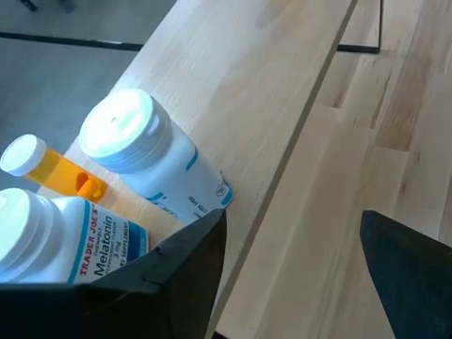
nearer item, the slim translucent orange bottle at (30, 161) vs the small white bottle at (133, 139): the small white bottle
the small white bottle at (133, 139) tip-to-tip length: 0.088m
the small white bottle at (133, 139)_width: 0.037m
